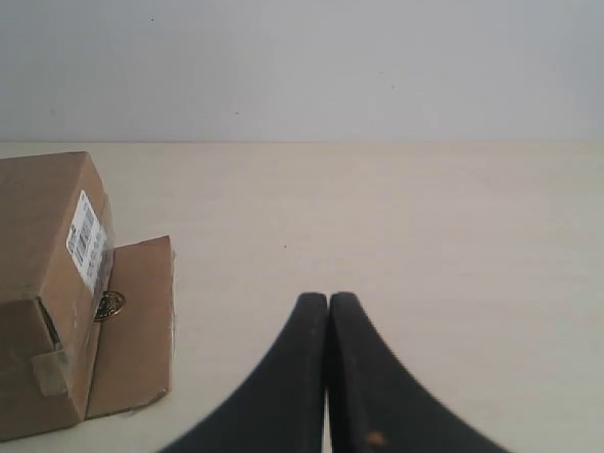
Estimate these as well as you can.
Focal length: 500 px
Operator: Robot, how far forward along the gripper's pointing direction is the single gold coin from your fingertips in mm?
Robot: Along where the gripper points, the separation between its tips and the single gold coin is 241 mm.
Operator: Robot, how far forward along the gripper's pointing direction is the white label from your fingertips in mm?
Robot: Along where the gripper points, the separation between its tips and the white label is 221 mm.
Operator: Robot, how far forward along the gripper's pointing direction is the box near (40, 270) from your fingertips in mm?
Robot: Along where the gripper points, the separation between its tips and the box is 148 mm.
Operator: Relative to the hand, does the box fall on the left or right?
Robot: Measured against the claw, the box lies left.
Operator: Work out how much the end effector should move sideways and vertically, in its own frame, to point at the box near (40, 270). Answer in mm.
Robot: The in-plane displacement from the gripper axis to the box near (40, 270) amounts to 155 mm left and 68 mm down.
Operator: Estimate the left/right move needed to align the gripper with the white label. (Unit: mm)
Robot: The side offset from the fingertips to the white label works out to 165 mm left.
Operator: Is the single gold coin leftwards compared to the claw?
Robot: yes
